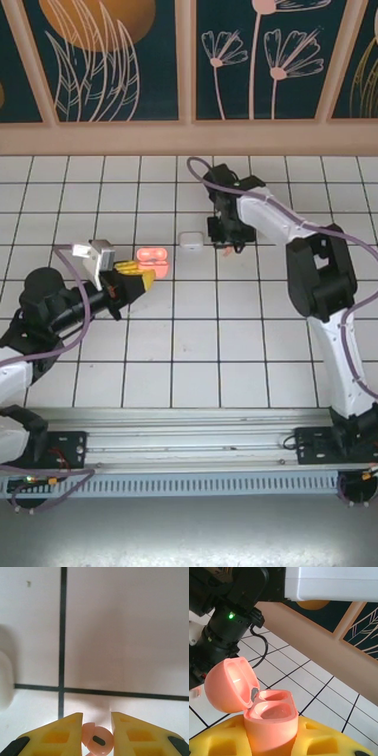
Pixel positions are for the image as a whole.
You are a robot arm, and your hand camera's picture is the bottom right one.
[request] Of the salmon-pink charging case at pixel (269, 720) and pixel (204, 592), which sits deeper in the scene? Answer in a sentence.
[reply] I think pixel (204, 592).
[request] From where this photo was taken, how far away is pixel (213, 718)? Use centimetres. Round it. Tell me briefly.
[reply] 36 cm.
[request] What's the depth of pixel (303, 722) in this frame? Use centimetres. Round it. Tell me briefly.
[reply] Roughly 9 cm from the viewpoint.
[request] Pixel (244, 747) is how far from the camera? Use centimetres. Round it. Answer in a sentence.
[reply] The depth is 6 cm.
[request] depth from camera for pixel (229, 681)
Use centimetres. Round it. Answer in a sentence.
[reply] It's about 7 cm away.
